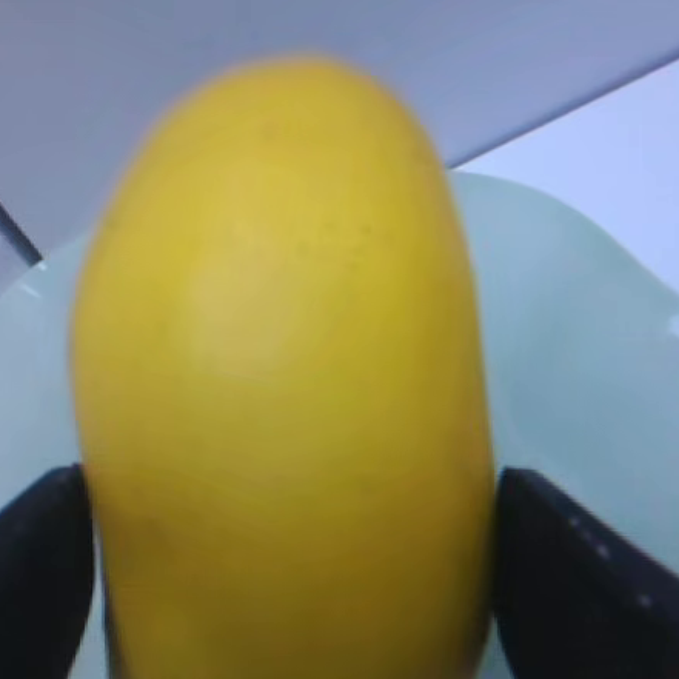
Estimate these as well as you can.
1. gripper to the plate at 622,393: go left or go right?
right
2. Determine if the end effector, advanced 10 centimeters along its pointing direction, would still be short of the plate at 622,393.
no
